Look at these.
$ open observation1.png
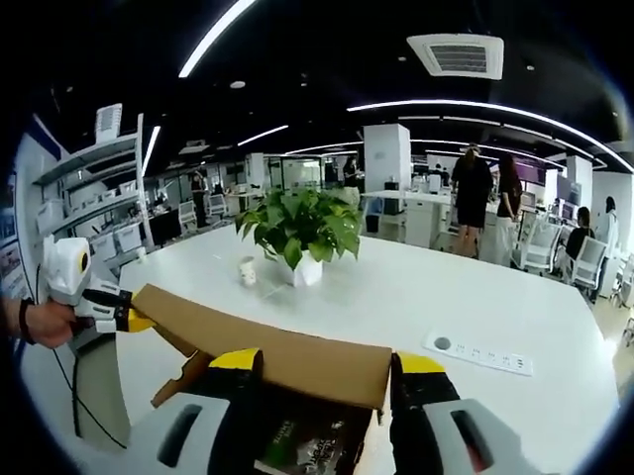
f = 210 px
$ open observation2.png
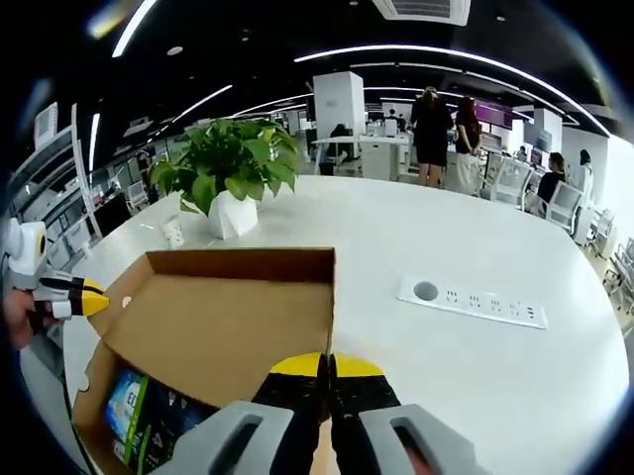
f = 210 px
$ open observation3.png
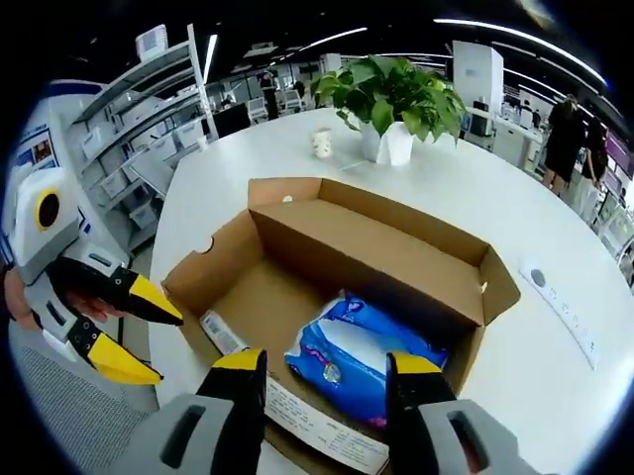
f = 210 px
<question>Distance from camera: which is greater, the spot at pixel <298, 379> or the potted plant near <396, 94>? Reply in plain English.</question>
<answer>The potted plant near <396, 94>, by depth.</answer>
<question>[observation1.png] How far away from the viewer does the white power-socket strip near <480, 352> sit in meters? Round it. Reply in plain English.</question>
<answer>The camera is 0.3 m from the white power-socket strip near <480, 352>.</answer>
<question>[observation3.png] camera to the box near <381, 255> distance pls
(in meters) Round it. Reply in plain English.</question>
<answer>Roughly 0.2 m.</answer>
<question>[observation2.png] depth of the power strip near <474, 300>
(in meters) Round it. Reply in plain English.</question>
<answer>0.3 m or so.</answer>
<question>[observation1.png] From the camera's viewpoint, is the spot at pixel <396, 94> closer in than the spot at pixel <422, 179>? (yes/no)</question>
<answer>yes</answer>
